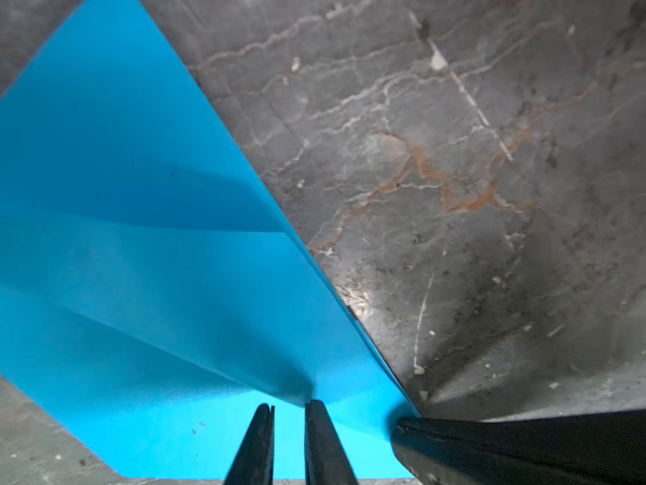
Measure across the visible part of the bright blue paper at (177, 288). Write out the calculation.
Real span: about 10.1 cm
Endpoints: (27, 394), (282, 214)
Span in the image = sqrt((282 - 27)^2 + (394 - 214)^2) = 312 px
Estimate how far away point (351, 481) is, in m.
0.068
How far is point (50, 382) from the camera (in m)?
0.097
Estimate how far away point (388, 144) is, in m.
0.083
